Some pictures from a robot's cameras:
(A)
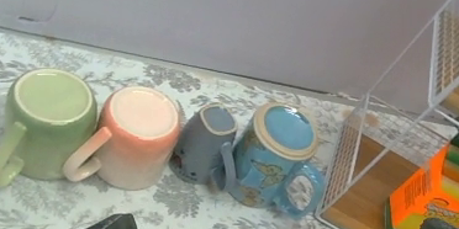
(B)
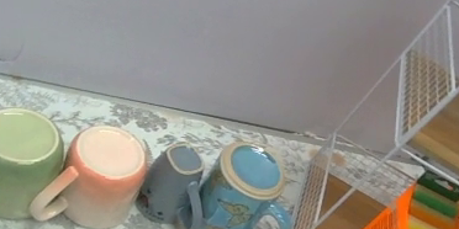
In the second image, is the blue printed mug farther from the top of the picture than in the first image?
yes

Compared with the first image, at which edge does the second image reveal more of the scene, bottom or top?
top

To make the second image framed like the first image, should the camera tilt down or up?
down

